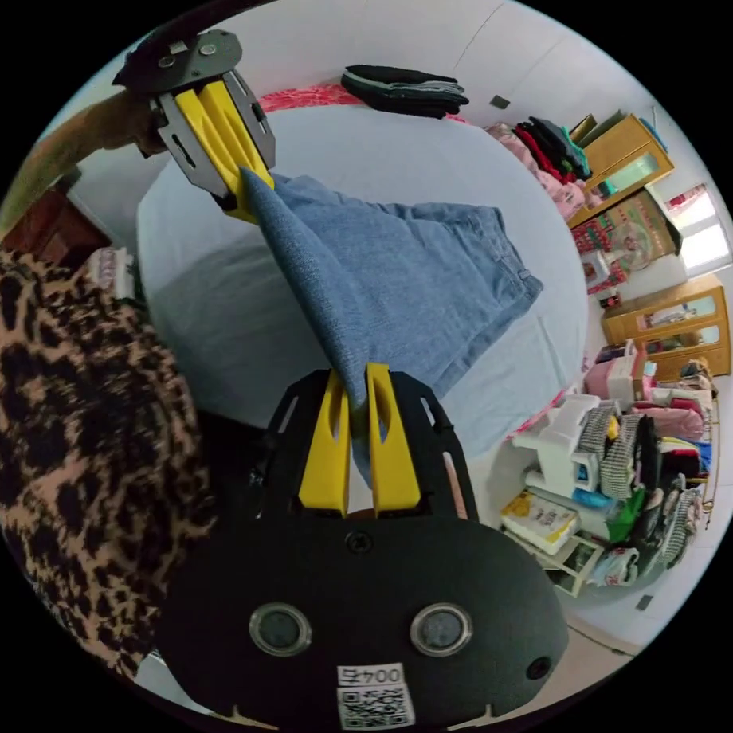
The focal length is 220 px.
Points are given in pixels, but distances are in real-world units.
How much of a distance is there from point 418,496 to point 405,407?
3.8 cm

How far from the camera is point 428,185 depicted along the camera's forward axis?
39.0 cm

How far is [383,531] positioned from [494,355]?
411mm

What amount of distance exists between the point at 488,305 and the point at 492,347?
0.264 feet

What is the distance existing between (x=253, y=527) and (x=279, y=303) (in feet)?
1.01

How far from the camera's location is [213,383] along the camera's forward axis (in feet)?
0.92

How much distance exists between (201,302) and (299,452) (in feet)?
1.12

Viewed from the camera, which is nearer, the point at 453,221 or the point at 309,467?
the point at 309,467

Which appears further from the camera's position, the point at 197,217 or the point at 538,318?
the point at 538,318

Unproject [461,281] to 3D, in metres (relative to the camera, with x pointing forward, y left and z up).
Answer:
(0.334, -0.156, 0.140)

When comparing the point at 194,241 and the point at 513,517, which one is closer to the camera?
the point at 194,241

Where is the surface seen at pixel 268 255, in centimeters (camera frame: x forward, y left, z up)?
(30.2, 15.1, 17.3)

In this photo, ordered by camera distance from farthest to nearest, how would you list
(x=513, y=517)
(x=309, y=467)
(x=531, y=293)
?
1. (x=513, y=517)
2. (x=531, y=293)
3. (x=309, y=467)

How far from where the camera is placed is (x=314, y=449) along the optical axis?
0.07 metres

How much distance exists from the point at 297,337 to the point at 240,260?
0.16 meters

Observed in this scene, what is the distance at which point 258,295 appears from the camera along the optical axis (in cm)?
30.3

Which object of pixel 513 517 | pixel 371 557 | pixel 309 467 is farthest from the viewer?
pixel 513 517

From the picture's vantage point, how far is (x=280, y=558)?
0.126 ft

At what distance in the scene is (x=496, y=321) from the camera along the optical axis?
0.36 meters

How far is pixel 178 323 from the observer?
27.4 cm

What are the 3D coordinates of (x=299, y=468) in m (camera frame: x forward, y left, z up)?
(0.066, 0.022, -0.033)

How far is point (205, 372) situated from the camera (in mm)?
278

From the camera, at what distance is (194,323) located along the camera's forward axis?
0.28 meters
